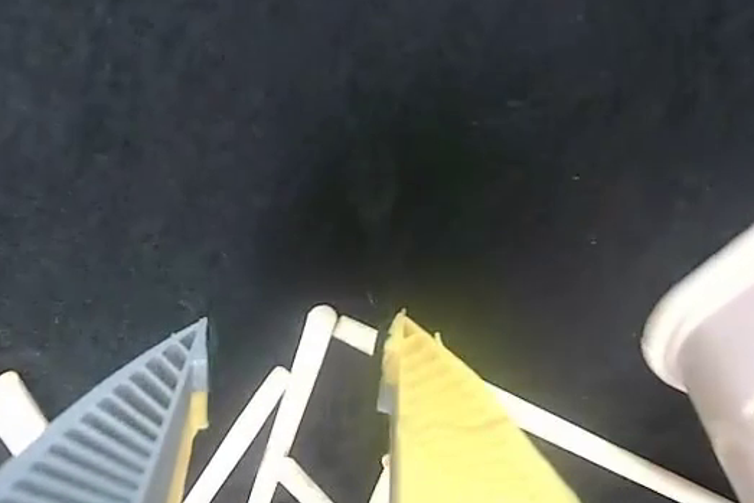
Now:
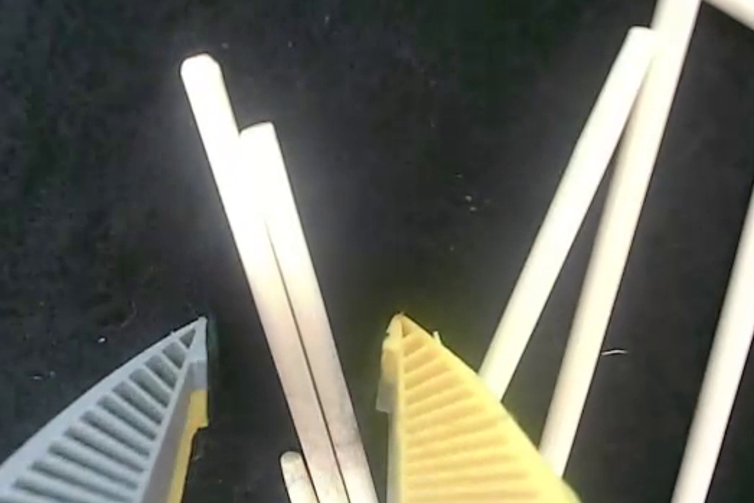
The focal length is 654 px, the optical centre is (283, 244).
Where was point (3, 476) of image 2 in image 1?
on the gripper
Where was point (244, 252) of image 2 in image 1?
[14, 449]
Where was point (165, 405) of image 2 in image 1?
on the gripper
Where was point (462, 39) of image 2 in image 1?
hidden
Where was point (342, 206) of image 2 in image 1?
hidden
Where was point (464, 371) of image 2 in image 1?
on the gripper
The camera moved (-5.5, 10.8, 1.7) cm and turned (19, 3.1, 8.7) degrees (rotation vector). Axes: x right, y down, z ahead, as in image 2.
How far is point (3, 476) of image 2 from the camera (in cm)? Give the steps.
In image 1: it moves with the camera, so can't triangulate
Depth by eye ≈ 8.5 cm
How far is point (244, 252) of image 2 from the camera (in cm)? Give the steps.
In image 1: (14, 449)
Lens distortion: small
Without the rotation = (14, 449) rotated by (-19, -3.1, -8.7) degrees = (-27, 791)
Parallax in y = 791 − 252 = 539 px
Pixels from centre = 791 − 244 = 547 px
Depth = (focal length × move down − pixels from centre × move ahead) / parallax = (654 × 10.8 − 547 × 1.7) / 539 = (7063.2 − 929.9) / 539 = 6133.3 / 539 = 11.4 cm
